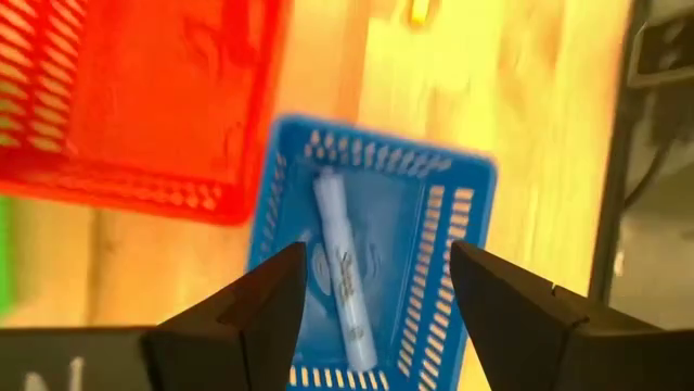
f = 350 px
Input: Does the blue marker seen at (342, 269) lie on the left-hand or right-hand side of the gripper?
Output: Left
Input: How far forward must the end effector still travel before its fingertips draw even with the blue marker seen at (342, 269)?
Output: 8.3 cm
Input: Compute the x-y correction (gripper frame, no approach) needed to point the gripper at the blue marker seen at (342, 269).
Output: Left 1.5 cm and down 5.5 cm
